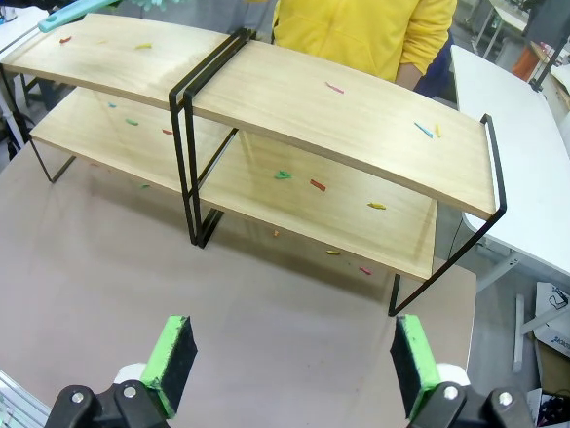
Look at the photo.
Depth to the point at x=370, y=193, please. No need to be exact.
0.59 m
Depth to the point at x=508, y=185, please. No need to be exact.
0.90 m
Depth to the point at x=533, y=276, please. No need to be exact.
1.68 m
Depth to the point at x=181, y=338, please. No need to be exact.
0.12 m
